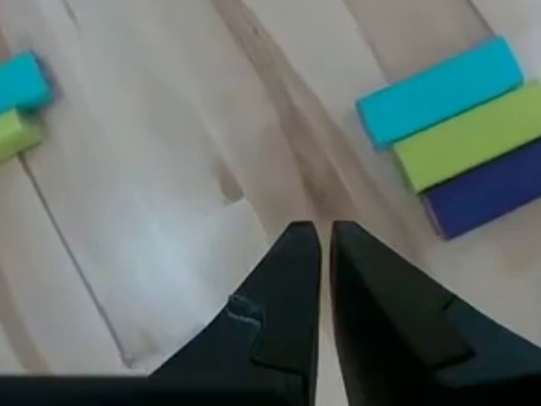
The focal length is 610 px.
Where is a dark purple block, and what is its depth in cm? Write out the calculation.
Location: (491, 190)
Endpoints: (497, 159), (518, 206)
Size in the image = sqrt((518 - 497)**2 + (206 - 159)**2) = 51 px
Real size ~ 2.3 cm
Depth = focal length * real size / size in the image = 610 * 2.3 / 51 = 27.5 cm
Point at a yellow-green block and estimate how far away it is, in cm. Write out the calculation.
Location: (451, 147)
Endpoints: (468, 112), (488, 158)
Size in the image = sqrt((488 - 468)**2 + (158 - 112)**2) = 50 px
Real size ~ 2.3 cm
Depth = focal length * real size / size in the image = 610 * 2.3 / 50 = 28.1 cm
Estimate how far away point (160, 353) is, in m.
0.283
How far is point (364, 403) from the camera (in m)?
0.085
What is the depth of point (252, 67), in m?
0.297
